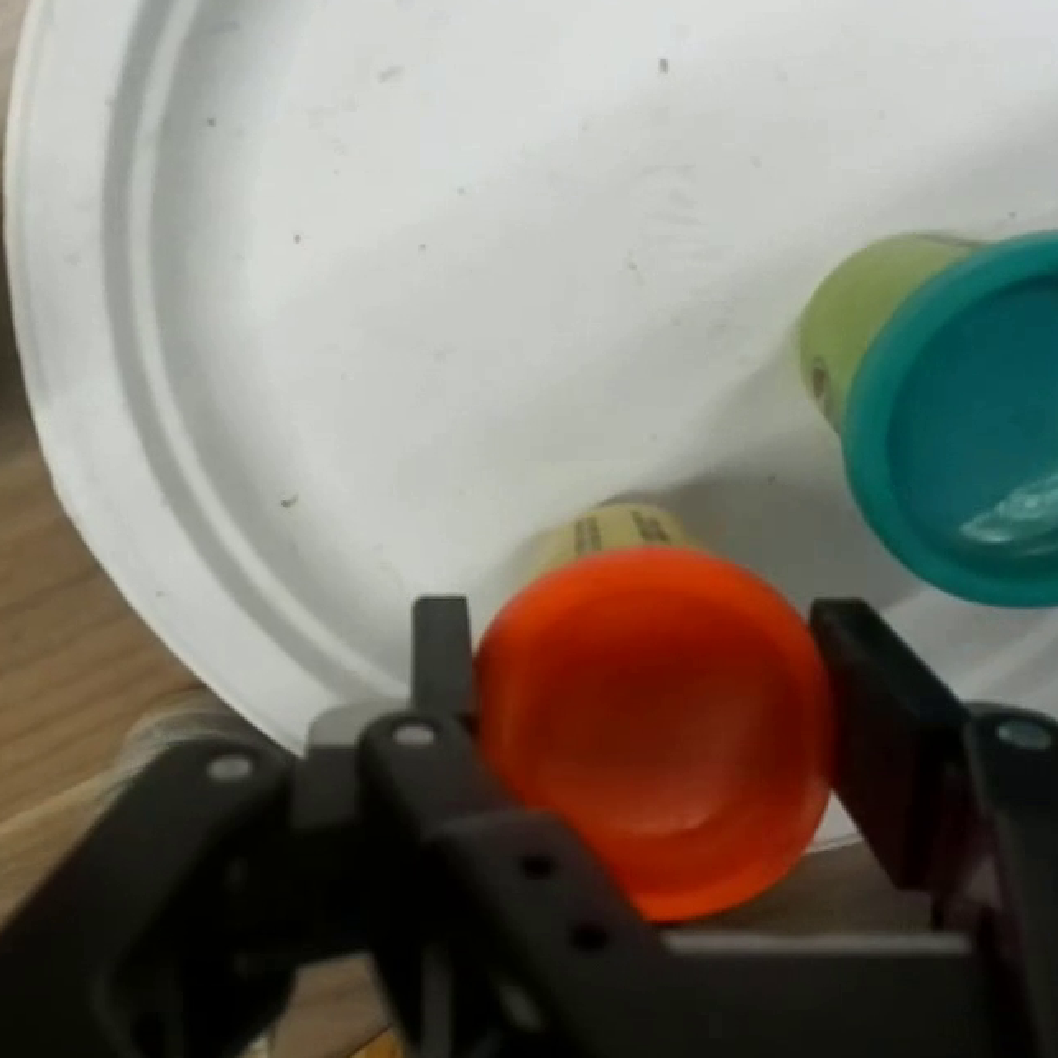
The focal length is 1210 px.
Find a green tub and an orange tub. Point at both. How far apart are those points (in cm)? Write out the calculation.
Green tub: pixel (1045, 417), depth ≈ 16.0 cm
Orange tub: pixel (658, 729), depth ≈ 16.0 cm
Offset across the image ≈ 6.6 cm
Depth offset = 16.0 − 16.0 = 0.0 cm
Total distance = √(offset across the image² + depth offset²) = √(6.6² + 0.0²) = 6.6 cm
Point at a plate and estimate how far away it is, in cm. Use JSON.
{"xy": [420, 254], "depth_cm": 20.6}
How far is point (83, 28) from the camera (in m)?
0.175
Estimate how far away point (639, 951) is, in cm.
8.6
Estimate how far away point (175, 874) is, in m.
0.101
